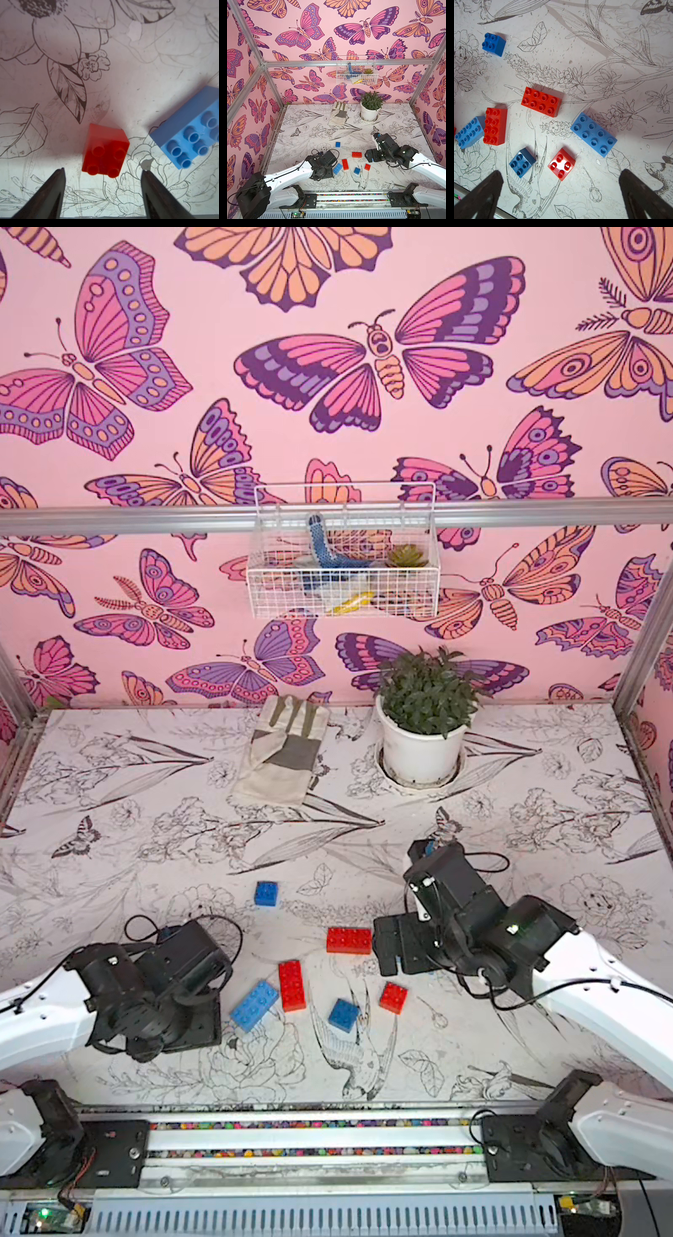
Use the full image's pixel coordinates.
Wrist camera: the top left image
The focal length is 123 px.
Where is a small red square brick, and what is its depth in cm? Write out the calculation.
Location: (105, 151)
Opposite edges: (84, 147), (125, 156)
Apparent size = √((125 - 84)² + (156 - 147)²) = 42 px
True size ≈ 3.1 cm
Distance = focal length × true size / apparent size = 123 × 3.1 / 42 = 9.1 cm
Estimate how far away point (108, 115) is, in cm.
10.6
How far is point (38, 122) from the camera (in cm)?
10.1
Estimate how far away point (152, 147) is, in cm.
12.1
